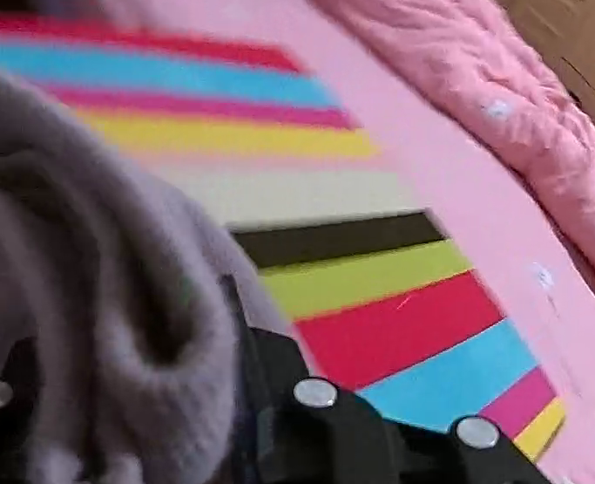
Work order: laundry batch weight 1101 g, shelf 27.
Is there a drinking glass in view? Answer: No, there isn't.
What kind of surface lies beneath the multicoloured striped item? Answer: It lies on a pink surface that looks like cloth.
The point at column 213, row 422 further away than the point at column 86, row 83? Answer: No
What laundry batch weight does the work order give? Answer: 1101 g
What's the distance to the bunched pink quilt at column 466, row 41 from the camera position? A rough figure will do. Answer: Approx. 46 inches
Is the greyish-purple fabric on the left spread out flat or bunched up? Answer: The greyish-purple fabric is bunched up in folds.
